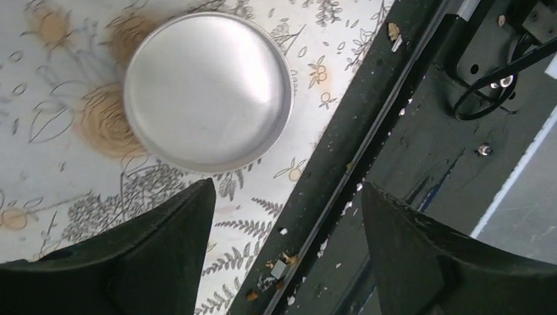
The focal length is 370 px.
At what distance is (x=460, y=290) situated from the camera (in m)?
0.06

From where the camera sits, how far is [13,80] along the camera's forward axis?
0.566 feet

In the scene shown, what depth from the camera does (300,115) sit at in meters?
0.22

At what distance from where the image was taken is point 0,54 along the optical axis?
167mm

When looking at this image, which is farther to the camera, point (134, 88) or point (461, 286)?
point (134, 88)

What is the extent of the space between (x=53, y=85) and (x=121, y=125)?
1.40 inches

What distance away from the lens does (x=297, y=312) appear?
0.915 ft

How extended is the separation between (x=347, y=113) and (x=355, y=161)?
0.04 metres

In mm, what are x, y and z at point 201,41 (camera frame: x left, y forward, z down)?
(39, 185, -59)

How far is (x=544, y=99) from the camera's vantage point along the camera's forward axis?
0.837 feet

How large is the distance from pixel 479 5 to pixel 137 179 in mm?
228

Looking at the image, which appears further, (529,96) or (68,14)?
(529,96)

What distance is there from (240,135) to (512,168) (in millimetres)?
213

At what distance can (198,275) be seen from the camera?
0.13 m

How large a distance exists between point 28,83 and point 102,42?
0.04 metres

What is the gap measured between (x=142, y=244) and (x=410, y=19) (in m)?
0.21

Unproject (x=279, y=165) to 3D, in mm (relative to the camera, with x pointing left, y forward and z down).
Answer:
(-1, 226, 5)

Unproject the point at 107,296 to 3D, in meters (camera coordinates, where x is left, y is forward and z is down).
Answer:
(0.031, 0.067, 0.025)

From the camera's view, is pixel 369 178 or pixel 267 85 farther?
pixel 369 178

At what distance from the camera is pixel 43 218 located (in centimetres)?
20.2

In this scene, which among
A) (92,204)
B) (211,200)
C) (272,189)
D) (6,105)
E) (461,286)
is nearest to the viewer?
(461,286)

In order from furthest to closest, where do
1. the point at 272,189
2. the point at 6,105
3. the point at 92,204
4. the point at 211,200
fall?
the point at 272,189, the point at 92,204, the point at 6,105, the point at 211,200

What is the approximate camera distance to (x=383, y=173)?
24.8 cm
